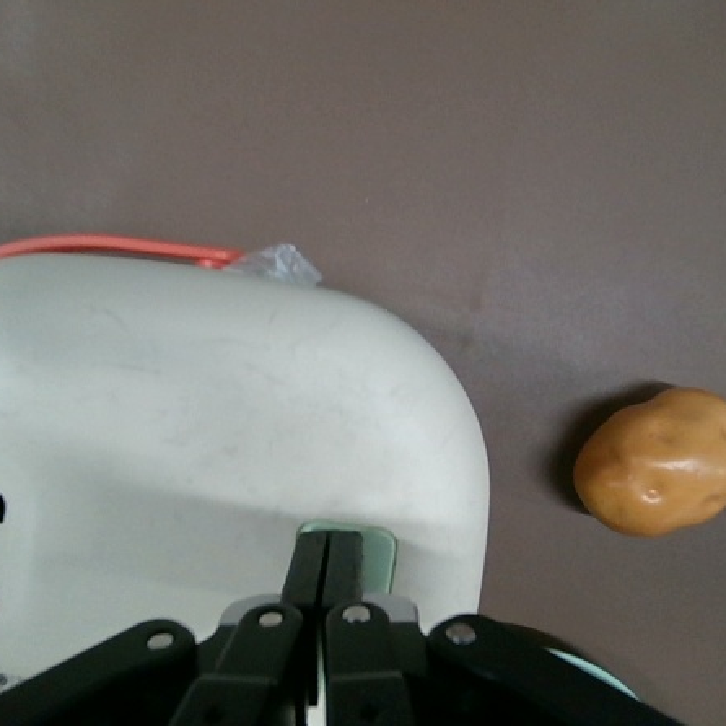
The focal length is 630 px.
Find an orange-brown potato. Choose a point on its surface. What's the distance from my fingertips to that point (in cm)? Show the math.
Where the fingertips would meet: at (336, 551), depth ~ 15.5 cm
Orange-brown potato: at (661, 459), depth ~ 30.2 cm
Ahead = object depth - fingertip depth = 30.2 - 15.5 = 14.7 cm
Right of the fingertips ~ 14.8 cm
Down from the fingertips ~ 0.7 cm
Distance = sqrt(ahead**2 + right**2 + down**2) = sqrt(14.7**2 + 14.8**2 + 0.7**2) = 20.9 cm
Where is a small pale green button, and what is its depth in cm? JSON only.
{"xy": [378, 560], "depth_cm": 16.4}
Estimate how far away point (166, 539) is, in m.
0.164
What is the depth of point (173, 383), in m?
0.164
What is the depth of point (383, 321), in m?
0.182
